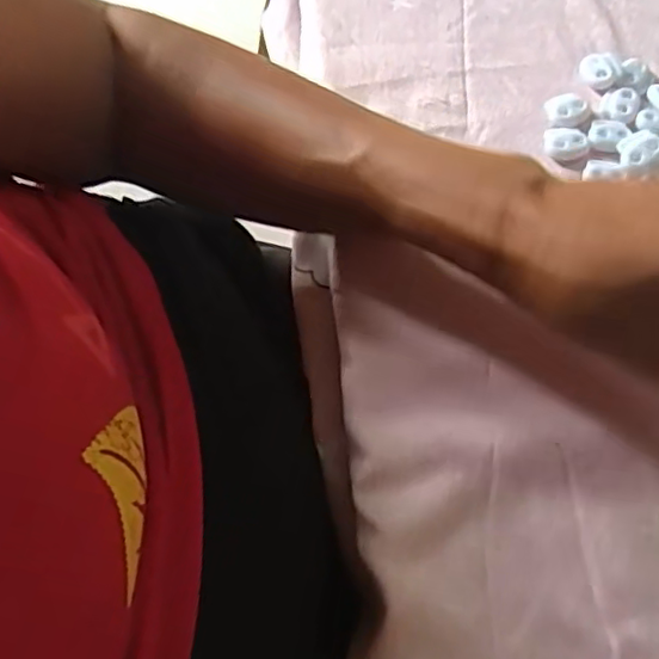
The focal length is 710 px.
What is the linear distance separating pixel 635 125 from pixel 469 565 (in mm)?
229

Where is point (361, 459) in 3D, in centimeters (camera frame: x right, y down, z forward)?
(1.4, 5.1, 27.9)

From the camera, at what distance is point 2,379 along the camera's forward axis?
0.530ft

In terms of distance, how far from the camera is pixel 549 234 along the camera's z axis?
226 mm

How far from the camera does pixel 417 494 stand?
268 millimetres

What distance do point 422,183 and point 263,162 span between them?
72mm

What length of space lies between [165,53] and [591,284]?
19.6 cm

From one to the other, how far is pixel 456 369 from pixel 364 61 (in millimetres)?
178

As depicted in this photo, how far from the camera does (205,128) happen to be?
294 mm

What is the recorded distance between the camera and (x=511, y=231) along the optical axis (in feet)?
0.757

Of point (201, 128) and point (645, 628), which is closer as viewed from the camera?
point (645, 628)

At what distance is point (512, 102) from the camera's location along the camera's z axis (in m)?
0.352

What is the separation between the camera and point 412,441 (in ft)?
0.910

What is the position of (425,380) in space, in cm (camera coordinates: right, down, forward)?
(4.1, 2.1, 29.0)

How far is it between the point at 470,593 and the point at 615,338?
105 millimetres

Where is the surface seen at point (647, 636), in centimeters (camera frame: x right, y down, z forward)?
(11.3, 10.9, 24.0)

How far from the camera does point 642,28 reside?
1.219ft

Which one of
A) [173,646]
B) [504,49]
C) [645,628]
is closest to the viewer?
[173,646]

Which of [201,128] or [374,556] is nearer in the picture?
[374,556]

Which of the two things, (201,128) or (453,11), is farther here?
(453,11)

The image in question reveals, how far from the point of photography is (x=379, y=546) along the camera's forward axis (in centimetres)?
25.9

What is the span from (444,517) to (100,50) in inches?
8.96

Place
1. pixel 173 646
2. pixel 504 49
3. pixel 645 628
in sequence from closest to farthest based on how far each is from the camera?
pixel 173 646 → pixel 645 628 → pixel 504 49
